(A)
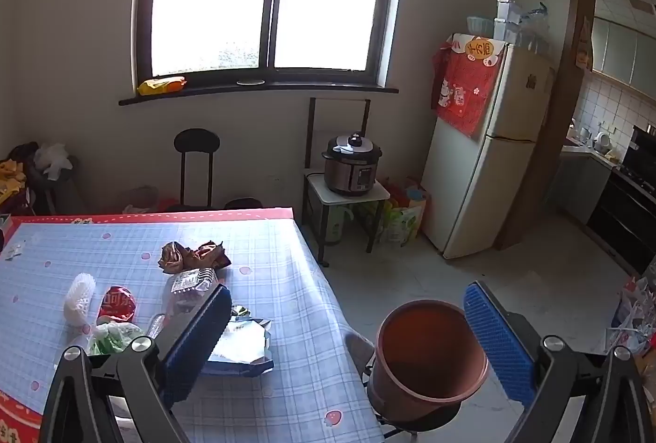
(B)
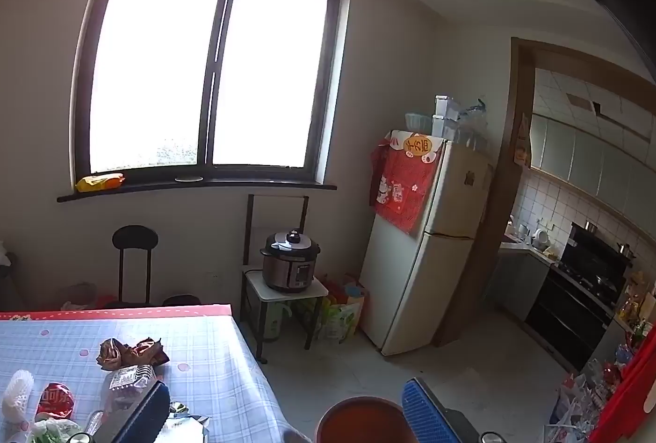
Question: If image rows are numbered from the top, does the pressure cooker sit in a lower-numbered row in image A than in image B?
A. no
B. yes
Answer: B

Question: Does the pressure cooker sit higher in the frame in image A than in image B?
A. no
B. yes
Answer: B

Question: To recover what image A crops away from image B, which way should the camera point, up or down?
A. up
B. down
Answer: A

